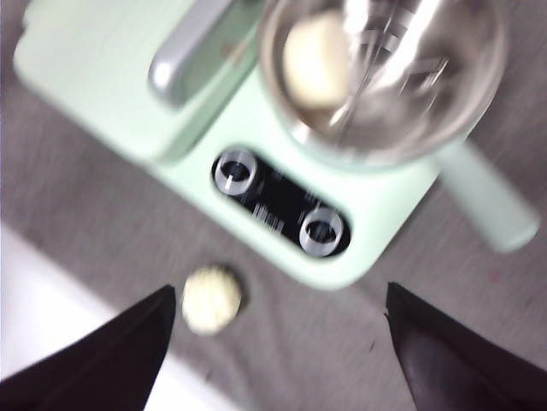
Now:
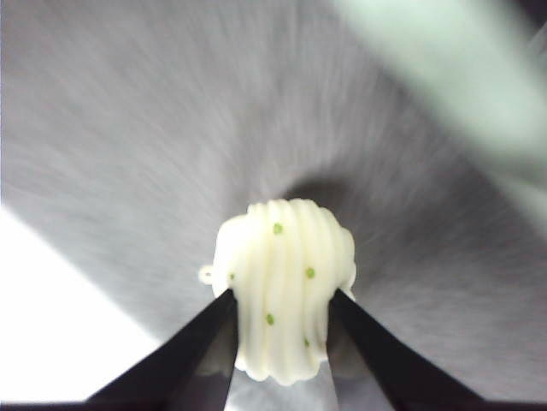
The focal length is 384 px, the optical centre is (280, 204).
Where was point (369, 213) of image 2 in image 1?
[241, 270]
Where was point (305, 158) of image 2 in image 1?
[211, 250]
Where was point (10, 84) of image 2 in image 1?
[87, 234]
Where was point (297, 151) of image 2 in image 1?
[207, 247]
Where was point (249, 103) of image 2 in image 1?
[185, 230]
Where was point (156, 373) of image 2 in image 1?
on the gripper
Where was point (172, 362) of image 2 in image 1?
on the gripper
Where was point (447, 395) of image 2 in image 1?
on the gripper
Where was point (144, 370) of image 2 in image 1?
on the gripper
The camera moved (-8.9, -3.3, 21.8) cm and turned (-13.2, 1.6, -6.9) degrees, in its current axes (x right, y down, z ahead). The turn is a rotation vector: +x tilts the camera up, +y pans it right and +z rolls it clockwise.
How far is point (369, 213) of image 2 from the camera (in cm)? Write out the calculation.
Same point in image 1: (241, 270)
Lens distortion: small
Corrected for the turn = (241, 270) rotated by (13.2, -1.6, 6.9) degrees = (228, 175)
Shift in x = 228 − 369 = -141 px
Pixels from centre = 228 − 280 = -52 px
Depth = (focal length × move right − pixels from centre × move ahead) ÷ shift = (384 × (-8.9) − (-52) × 21.8) ÷ (-141) = (-3417.6 − (-1133.6)) ÷ (-141) = -2284 ÷ (-141) = 16.2 cm
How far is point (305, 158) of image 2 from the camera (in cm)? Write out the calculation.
Same point in image 1: (211, 250)
Lens distortion: small
Corrected for the turn = (211, 250) rotated by (13.2, -1.6, 6.9) degrees = (200, 152)
Shift in x = 200 − 305 = -105 px
Pixels from centre = 200 − 280 = -80 px
Depth = (focal length × move right − pixels from centre × move ahead) ÷ shift = (384 × (-8.9) − (-80) × 21.8) ÷ (-105) = (-3417.6 − (-1744)) ÷ (-105) = -1673.6 ÷ (-105) = 15.9 cm
